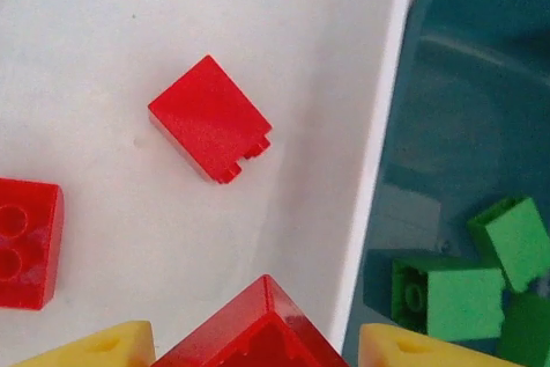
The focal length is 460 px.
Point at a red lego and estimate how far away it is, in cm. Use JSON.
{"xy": [206, 116], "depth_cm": 17.7}
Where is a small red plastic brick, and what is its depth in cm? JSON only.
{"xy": [13, 218], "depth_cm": 16.9}
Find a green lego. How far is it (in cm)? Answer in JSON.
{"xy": [508, 232], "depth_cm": 22.5}
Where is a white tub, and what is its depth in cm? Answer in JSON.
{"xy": [46, 13], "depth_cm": 19.1}
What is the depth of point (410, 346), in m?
0.08
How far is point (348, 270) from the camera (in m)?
0.15
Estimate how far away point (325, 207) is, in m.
0.18
